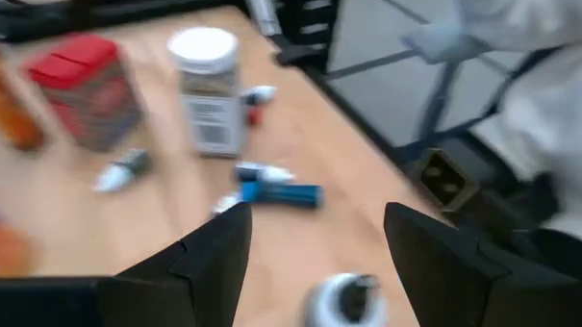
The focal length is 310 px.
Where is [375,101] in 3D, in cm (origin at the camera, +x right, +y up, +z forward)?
(43.1, 31.6, 158.6)

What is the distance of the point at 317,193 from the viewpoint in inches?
10.06

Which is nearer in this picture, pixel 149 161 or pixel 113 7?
pixel 149 161

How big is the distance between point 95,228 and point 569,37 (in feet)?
2.13

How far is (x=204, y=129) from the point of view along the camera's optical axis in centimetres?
26.3

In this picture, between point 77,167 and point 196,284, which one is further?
point 77,167

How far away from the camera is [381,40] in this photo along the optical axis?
6.567 feet

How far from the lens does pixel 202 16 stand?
0.47m

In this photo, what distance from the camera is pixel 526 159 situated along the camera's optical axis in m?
0.51

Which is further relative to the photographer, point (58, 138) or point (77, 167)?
point (58, 138)

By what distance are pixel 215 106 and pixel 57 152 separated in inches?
6.68

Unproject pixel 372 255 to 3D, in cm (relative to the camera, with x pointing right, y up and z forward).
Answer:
(6.3, -7.1, 23.9)

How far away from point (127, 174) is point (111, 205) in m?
0.03

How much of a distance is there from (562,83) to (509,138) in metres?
0.11

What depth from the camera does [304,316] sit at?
0.682 ft

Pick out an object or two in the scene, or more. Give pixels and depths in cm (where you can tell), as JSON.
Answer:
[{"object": "red tin", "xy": [88, 89], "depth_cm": 24.8}, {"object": "white-lidded jar", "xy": [206, 92], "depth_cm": 23.1}, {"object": "white cap", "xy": [341, 303]}]

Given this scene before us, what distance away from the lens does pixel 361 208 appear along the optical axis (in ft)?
0.87

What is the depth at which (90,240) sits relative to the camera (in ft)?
0.77
